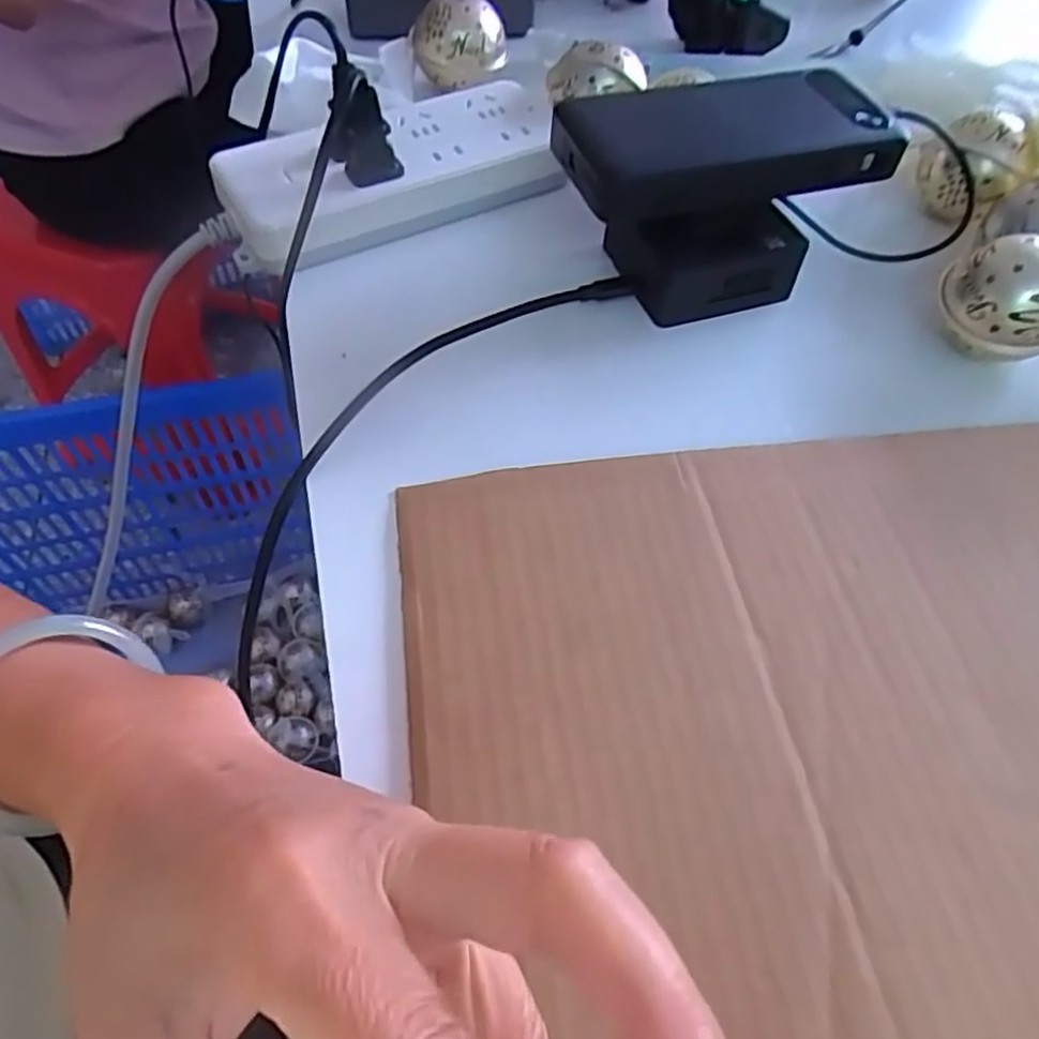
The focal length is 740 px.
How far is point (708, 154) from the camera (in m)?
0.34
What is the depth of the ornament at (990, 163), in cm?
40.0
